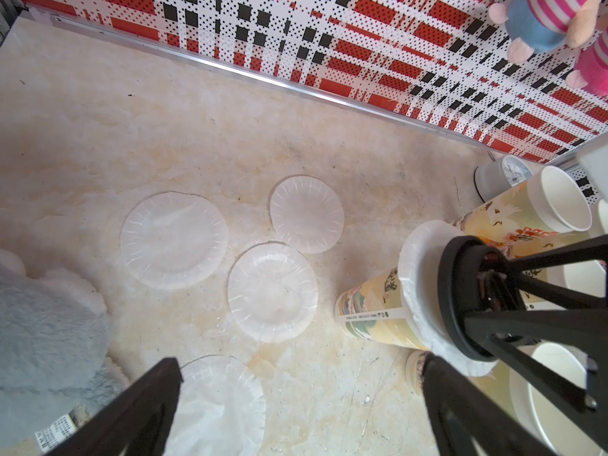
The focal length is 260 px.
Where along the depth axis is the black lid at [460, 300], counting from the camera? I need it in millimeters.
Answer: about 188 mm
Depth of the grey plush toy at [10, 315] from the viewer? I need it in millimeters.
Answer: about 168 mm
So how far away from us is the point at [214, 148] in this picture? I need it in millimeters.
Answer: about 379 mm
Is the point at [546, 110] nearer the camera than the point at [453, 440], or is it the reverse?
Answer: the point at [453, 440]
Tell me the distance between the point at [453, 440] and the black lid at [460, 300]. I need it in millimeters.
Answer: about 127 mm
Give me the depth of the point at [492, 116]. I need it in millimeters.
Answer: about 613 mm
Are the camera and the point at [450, 89] separated by more than 1000 mm? (yes/no)
Answer: no
Check which of the point at [36, 282] and the point at [235, 203] is farther from the camera.
Answer: the point at [235, 203]
